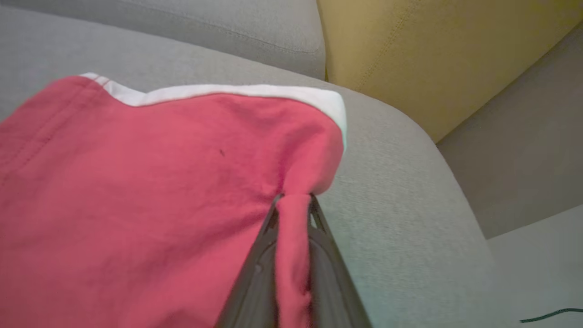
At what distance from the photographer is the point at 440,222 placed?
0.219m

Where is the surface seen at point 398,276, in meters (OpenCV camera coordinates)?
(0.079, 0.070, 0.166)

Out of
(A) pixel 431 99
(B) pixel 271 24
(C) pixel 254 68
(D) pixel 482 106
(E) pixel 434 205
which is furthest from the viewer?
(D) pixel 482 106

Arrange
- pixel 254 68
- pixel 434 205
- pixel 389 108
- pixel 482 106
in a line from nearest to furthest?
pixel 434 205 < pixel 254 68 < pixel 389 108 < pixel 482 106

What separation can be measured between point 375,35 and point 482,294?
15.85 inches

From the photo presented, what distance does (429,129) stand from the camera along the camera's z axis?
501mm

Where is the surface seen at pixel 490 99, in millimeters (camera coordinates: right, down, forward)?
(406, -171, 445)

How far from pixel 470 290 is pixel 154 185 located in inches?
10.24

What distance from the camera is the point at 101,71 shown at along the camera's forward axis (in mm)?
182

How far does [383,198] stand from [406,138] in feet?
0.443

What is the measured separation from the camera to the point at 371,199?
20.1 centimetres

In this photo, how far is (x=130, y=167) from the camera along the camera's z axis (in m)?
0.140

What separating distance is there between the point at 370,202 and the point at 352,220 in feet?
0.101

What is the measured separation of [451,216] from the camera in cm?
23.5

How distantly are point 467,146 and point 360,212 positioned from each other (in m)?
0.481

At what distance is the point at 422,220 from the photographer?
8.26 inches

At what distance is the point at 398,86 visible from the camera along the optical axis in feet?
1.354

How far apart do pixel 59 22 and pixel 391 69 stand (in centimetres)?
44.9

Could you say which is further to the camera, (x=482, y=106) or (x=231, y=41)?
(x=482, y=106)

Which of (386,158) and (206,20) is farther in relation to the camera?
(206,20)

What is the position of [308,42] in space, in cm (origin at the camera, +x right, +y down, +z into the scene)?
(3.1, -26.7, 42.4)

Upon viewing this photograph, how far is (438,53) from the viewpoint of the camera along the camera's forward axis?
36.0 cm
